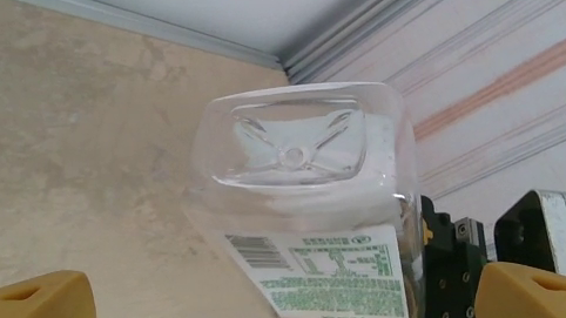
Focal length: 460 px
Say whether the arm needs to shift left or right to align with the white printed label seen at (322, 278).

Right

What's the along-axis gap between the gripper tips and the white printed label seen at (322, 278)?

4.5 cm

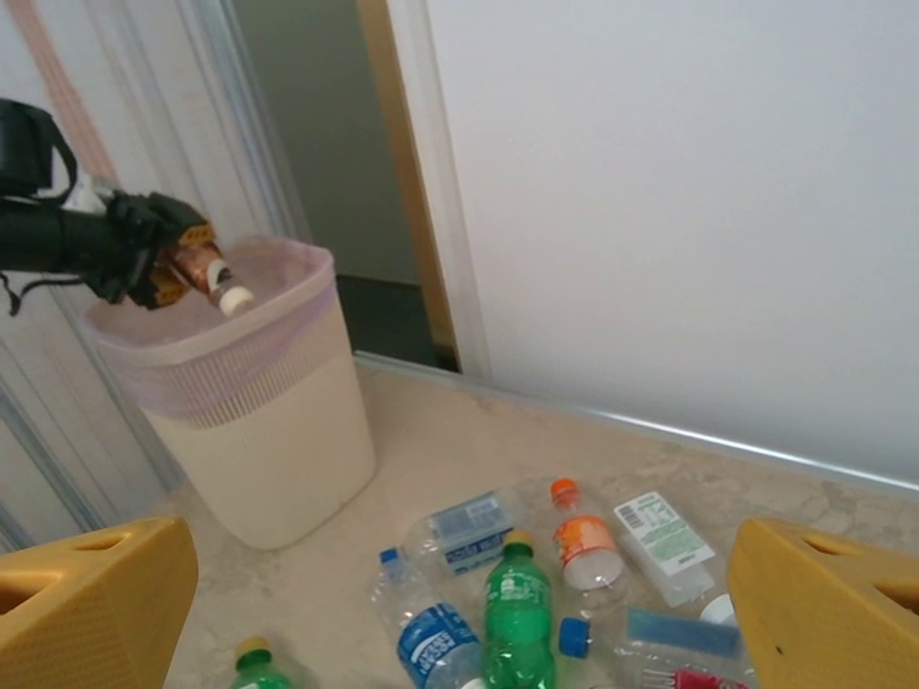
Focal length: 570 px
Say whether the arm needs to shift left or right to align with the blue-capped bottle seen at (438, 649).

Left

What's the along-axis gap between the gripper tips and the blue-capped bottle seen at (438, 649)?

23.3 cm

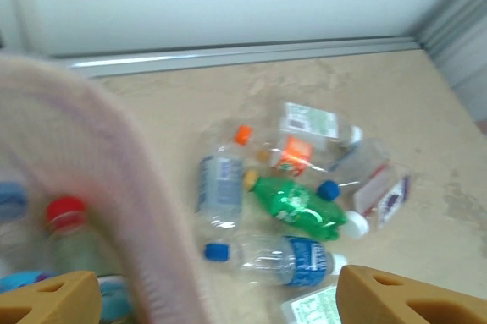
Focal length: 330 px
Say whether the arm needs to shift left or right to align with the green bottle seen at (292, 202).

Right

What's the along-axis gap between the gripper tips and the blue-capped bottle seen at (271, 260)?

25.1 cm

